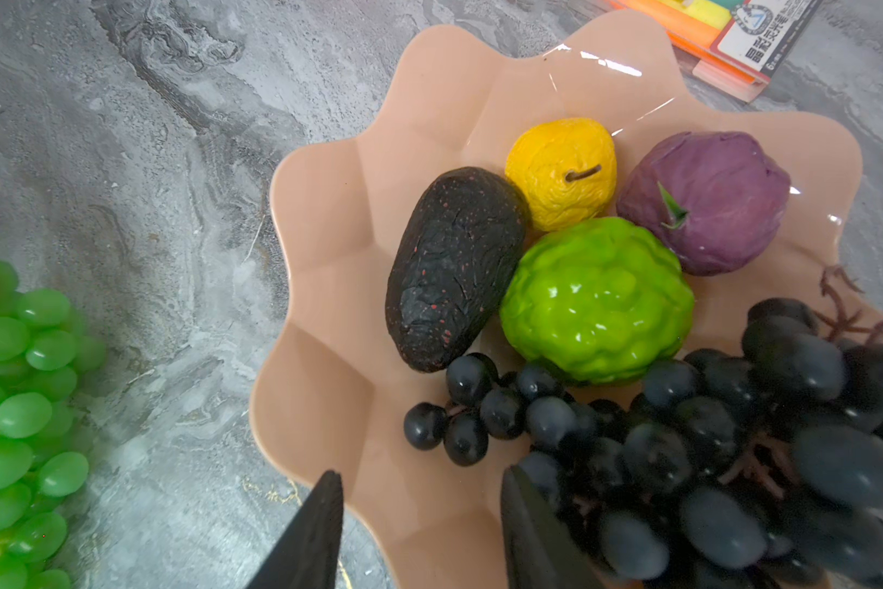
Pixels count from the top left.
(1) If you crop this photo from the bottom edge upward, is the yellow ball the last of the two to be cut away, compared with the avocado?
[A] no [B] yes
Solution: B
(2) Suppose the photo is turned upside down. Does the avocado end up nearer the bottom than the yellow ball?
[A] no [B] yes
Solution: A
